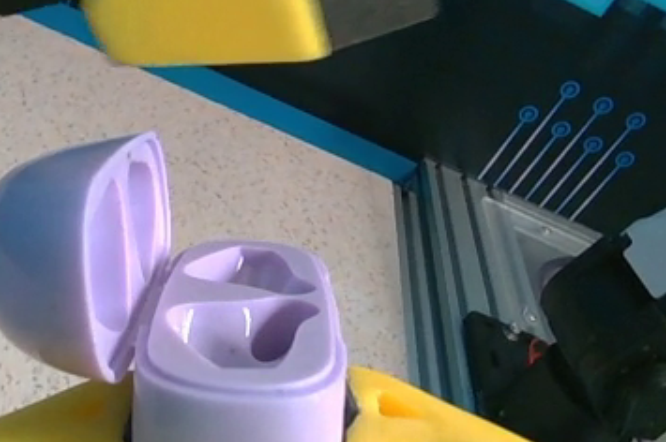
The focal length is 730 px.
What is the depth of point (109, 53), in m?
0.130
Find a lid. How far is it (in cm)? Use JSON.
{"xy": [74, 229], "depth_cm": 6.8}
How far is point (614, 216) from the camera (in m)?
0.745
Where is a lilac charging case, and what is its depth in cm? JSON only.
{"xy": [224, 328], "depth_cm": 7.6}
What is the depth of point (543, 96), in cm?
68.7
